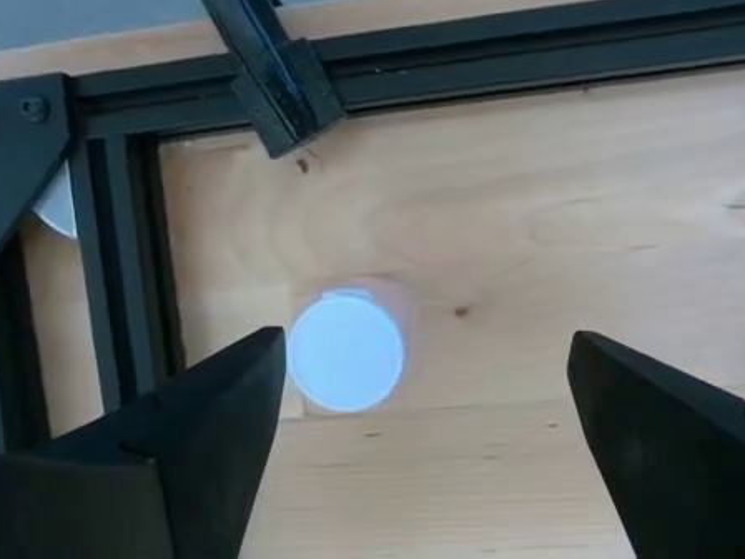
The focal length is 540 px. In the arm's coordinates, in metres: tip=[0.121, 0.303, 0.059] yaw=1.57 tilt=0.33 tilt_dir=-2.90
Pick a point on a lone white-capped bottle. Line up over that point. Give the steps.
Lone white-capped bottle: at (348, 351)
Where the gripper would land: (430, 319)
Error right in the image ≈ -0.018 m
Error up in the image ≈ 0.000 m
Image right, in the arm's axes = (cos(yaw), sin(yaw)) = (cos(1.57), sin(1.57)) = (0.001, 1.000)
Image up, in the arm's axes = (-sin(yaw), cos(yaw)) = (-1.000, 0.001)
Move = error right × image right + error up × image up = -0.018 × (0.001, 1.000) + 0.000 × (-1.000, 0.001) = (0.000, -0.018) m
Goal = tip + move = (0.121, 0.303) + (0.000, -0.018) = (0.121, 0.285) m
Length of the move = √(0.000² + (-0.018)²) = 0.018 m
Lined up already (within 0.02 m)? 0.018 < 0.02, so yes
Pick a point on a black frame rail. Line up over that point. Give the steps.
Black frame rail: at (110, 277)
Where the gripper would land: (430, 319)
Error right in the image ≈ -0.100 m
Error up in the image ≈ 0.014 m
Image right, in the arm's axes = (cos(yaw), sin(yaw)) = (cos(1.57), sin(1.57)) = (0.001, 1.000)
Image up, in the arm's axes = (-sin(yaw), cos(yaw)) = (-1.000, 0.001)
Move = error right × image right + error up × image up = -0.100 × (0.001, 1.000) + 0.014 × (-1.000, 0.001) = (-0.014, -0.100) m
Goal = tip + move = (0.121, 0.303) + (-0.014, -0.100) = (0.107, 0.203) m
Length of the move = √((-0.014)² + (-0.100)²) = 0.101 m
Lined up already (within 0.02 m)? 0.101 ≥ 0.02, so no
